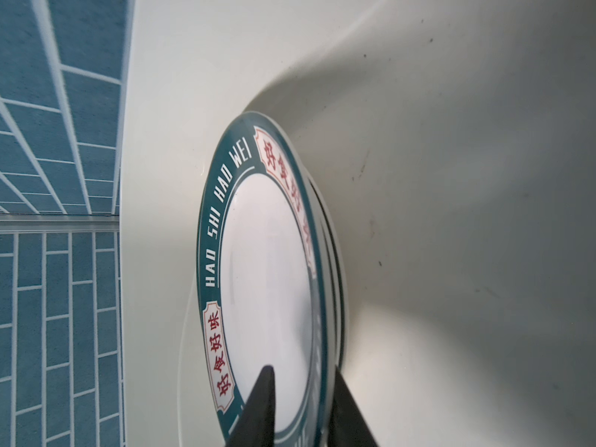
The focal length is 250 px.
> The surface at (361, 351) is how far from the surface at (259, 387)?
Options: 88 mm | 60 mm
60 mm
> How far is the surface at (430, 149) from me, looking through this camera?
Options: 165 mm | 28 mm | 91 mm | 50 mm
91 mm
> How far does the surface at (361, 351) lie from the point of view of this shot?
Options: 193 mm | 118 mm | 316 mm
118 mm
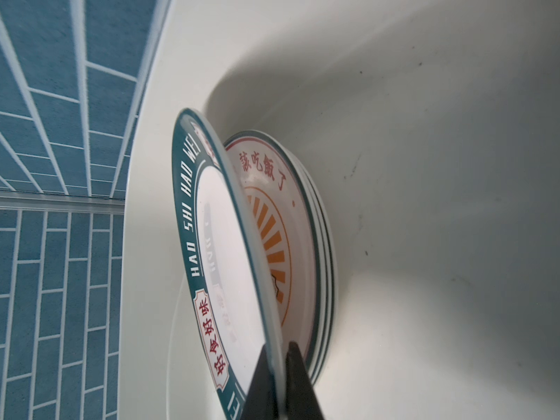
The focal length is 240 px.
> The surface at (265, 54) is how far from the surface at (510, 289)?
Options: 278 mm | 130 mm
130 mm
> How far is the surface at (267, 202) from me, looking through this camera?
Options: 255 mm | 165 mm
165 mm
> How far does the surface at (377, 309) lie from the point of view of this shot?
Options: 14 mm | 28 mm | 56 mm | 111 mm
111 mm
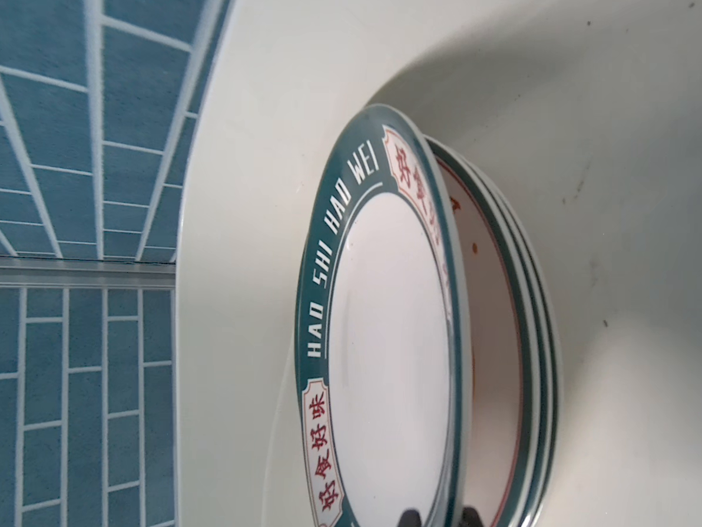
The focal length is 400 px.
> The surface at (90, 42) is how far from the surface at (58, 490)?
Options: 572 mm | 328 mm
572 mm
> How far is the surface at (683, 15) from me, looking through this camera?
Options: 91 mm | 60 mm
91 mm
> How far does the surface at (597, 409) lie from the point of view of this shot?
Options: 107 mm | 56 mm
107 mm
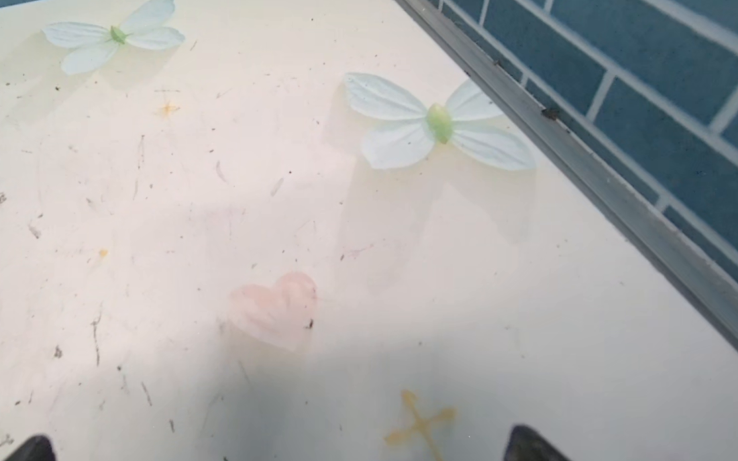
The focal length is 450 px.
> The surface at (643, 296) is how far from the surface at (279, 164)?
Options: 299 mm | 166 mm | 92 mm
166 mm
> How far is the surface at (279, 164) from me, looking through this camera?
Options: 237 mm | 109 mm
237 mm
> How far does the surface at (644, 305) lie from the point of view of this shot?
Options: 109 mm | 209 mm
209 mm
